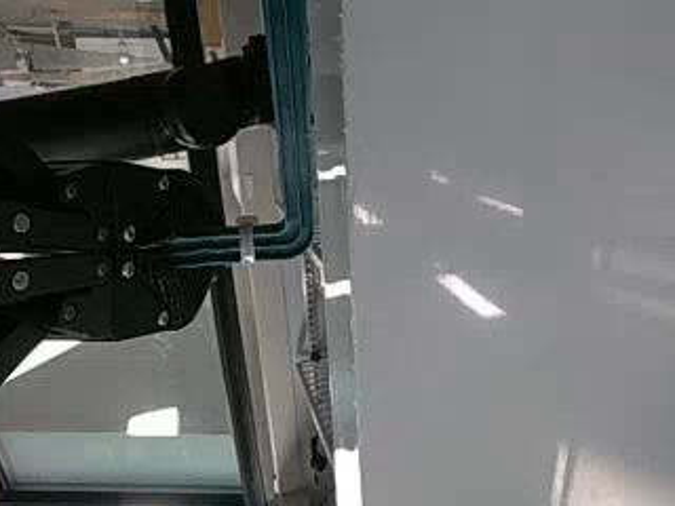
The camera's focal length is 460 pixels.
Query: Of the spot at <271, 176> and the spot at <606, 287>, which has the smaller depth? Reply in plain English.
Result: I'd say the spot at <606, 287>.
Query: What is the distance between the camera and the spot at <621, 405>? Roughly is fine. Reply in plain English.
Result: Depth: 0.27 metres.
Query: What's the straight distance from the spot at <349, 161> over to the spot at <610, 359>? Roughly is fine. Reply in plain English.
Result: Looks like 0.20 metres.
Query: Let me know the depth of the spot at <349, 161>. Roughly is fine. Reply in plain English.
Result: I'd estimate 0.17 metres.
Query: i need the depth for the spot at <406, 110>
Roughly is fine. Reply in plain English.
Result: It's 0.17 metres away.
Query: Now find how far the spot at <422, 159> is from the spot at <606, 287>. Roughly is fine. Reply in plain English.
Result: ~0.13 metres
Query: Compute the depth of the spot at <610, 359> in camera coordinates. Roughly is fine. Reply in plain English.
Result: Estimated at 0.25 metres.
